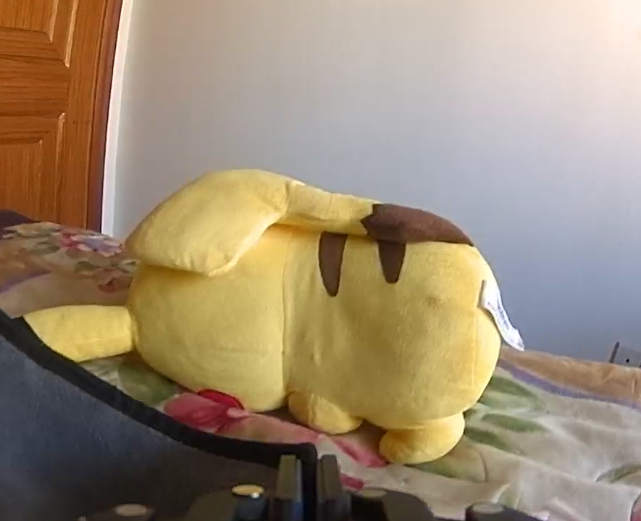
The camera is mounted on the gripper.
(1) How far away does point 579,43 sit from the point where this was shot?
Solution: Around 116 centimeters
(2) From point 32,17, how far is point 331,266?
Solution: Around 137 centimeters
(3) Estimate depth: point 367,503.
Solution: Around 9 centimeters
(4) please estimate depth for point 28,418
Solution: Around 17 centimeters
(5) What's the camera depth reading for point 32,17?
Solution: Around 128 centimeters
(6) Tell me how far into the scene point 468,70 sits, measured from the camera.
Solution: Around 128 centimeters
(7) If I drew a straight line from point 367,503 to point 28,418, how long would it be?
Solution: Around 14 centimeters
